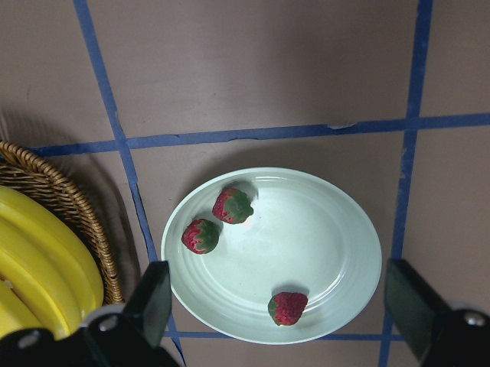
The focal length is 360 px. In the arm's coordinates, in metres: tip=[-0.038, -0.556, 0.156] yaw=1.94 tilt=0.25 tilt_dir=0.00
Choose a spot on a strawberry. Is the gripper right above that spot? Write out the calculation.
Strawberry: at (286, 306)
Going straight down, the gripper lands at: (285, 151)
Offset right in the picture ≈ 0.005 m
Offset up in the picture ≈ -0.151 m
Picture right, in the arm's axes = (cos(yaw), sin(yaw)) = (cos(1.94), sin(1.94)) = (-0.361, 0.933)
Picture up, in the arm's axes = (-sin(yaw), cos(yaw)) = (-0.933, -0.361)
Move = offset right × picture right + offset up × picture up = 0.005 × (-0.361, 0.933) + (-0.151) × (-0.933, -0.361) = (0.139, 0.059) m
Target = tip + move = (-0.038, -0.556) + (0.139, 0.059) = (0.101, -0.497) m
Distance to move = √(0.139² + 0.059²) = 0.151 m
Lined up (within 0.02 m)? 0.151 ≥ 0.02, so no
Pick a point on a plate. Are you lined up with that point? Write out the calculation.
Plate: at (308, 241)
Going straight down, the gripper lands at: (285, 151)
Offset right in the picture ≈ 0.024 m
Offset up in the picture ≈ -0.085 m
Picture right, in the arm's axes = (cos(yaw), sin(yaw)) = (cos(1.94), sin(1.94)) = (-0.361, 0.933)
Picture up, in the arm's axes = (-sin(yaw), cos(yaw)) = (-0.933, -0.361)
Move = offset right × picture right + offset up × picture up = 0.024 × (-0.361, 0.933) + (-0.085) × (-0.933, -0.361) = (0.071, 0.053) m
Target = tip + move = (-0.038, -0.556) + (0.071, 0.053) = (0.033, -0.503) m
Distance to move = √(0.071² + 0.053²) = 0.089 m
Lined up (within 0.02 m)? 0.089 ≥ 0.02, so no
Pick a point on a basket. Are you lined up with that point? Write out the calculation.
Basket: at (26, 172)
Going straight down, the gripper lands at: (285, 151)
Offset right in the picture ≈ -0.230 m
Offset up in the picture ≈ -0.020 m
Picture right, in the arm's axes = (cos(yaw), sin(yaw)) = (cos(1.94), sin(1.94)) = (-0.361, 0.933)
Picture up, in the arm's axes = (-sin(yaw), cos(yaw)) = (-0.933, -0.361)
Move = offset right × picture right + offset up × picture up = -0.230 × (-0.361, 0.933) + (-0.020) × (-0.933, -0.361) = (0.102, -0.207) m
Target = tip + move = (-0.038, -0.556) + (0.102, -0.207) = (0.064, -0.763) m
Distance to move = √(0.102² + (-0.207)²) = 0.231 m
Lined up (within 0.02 m)? 0.231 ≥ 0.02, so no
